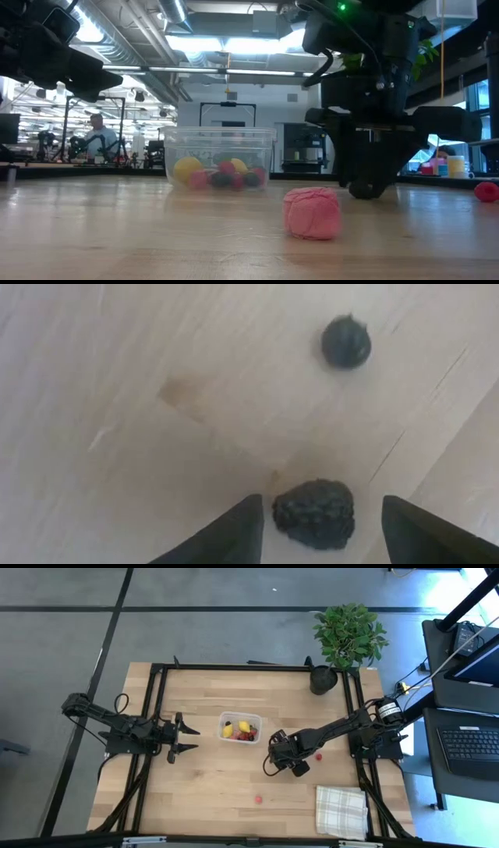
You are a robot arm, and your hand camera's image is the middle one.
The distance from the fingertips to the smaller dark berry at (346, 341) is 2.3 in.
